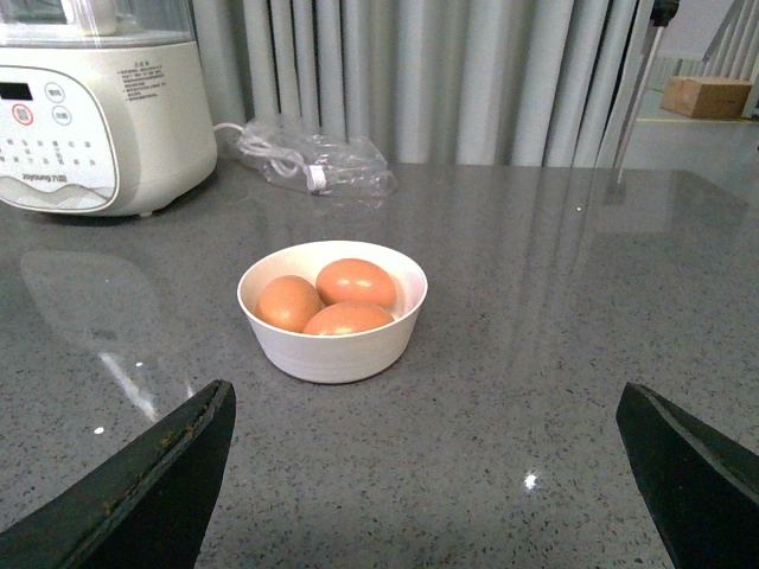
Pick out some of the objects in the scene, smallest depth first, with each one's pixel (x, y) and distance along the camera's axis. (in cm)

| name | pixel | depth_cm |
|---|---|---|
| white bowl | [349, 358] | 26.6 |
| brown egg | [351, 317] | 27.3 |
| brown egg | [288, 302] | 29.2 |
| brown egg | [342, 280] | 32.2 |
| white kitchen appliance | [104, 110] | 41.9 |
| clear plastic bag | [281, 148] | 61.7 |

